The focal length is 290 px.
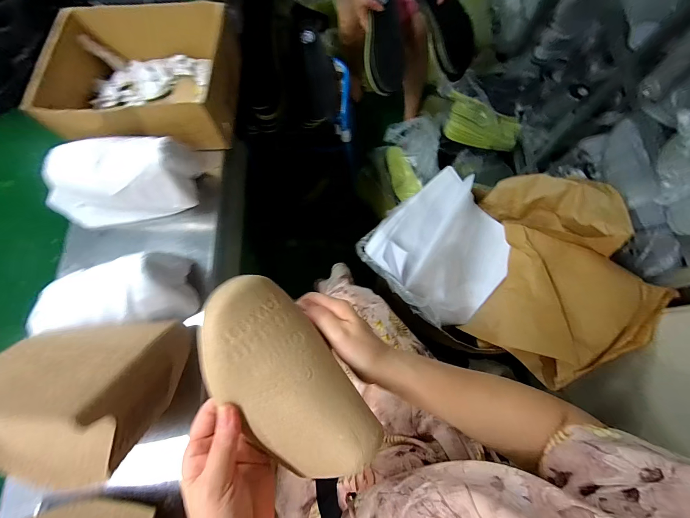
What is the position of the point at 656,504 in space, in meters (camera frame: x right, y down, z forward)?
(0.202, 0.159, 0.188)

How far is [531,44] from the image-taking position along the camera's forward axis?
1.113 metres

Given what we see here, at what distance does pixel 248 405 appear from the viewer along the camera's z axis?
0.808ft

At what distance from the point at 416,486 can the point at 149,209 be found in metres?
0.486

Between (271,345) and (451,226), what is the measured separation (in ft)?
2.068

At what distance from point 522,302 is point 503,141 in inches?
29.20

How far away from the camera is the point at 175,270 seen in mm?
388

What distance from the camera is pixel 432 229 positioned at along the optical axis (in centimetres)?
74.9

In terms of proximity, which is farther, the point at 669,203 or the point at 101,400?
the point at 669,203

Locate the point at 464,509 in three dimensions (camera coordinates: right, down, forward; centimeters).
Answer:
(9.3, 19.5, 22.7)

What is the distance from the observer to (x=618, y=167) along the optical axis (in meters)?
0.802

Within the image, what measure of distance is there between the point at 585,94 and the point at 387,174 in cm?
64.8

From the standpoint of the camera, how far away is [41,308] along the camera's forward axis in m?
0.394

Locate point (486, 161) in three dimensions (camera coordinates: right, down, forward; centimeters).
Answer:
(58.2, -40.1, 119.6)

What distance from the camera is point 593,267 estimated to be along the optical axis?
651mm

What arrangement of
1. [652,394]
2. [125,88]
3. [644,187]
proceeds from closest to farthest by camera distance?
1. [125,88]
2. [652,394]
3. [644,187]

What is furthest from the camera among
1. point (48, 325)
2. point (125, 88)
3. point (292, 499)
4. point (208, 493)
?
point (125, 88)

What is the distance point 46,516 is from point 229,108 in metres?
0.593

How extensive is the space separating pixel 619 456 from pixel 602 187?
626 millimetres

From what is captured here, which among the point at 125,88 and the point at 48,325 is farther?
the point at 125,88

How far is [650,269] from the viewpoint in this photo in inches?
30.95

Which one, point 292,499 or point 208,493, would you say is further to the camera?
point 292,499

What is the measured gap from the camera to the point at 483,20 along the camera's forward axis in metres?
1.182
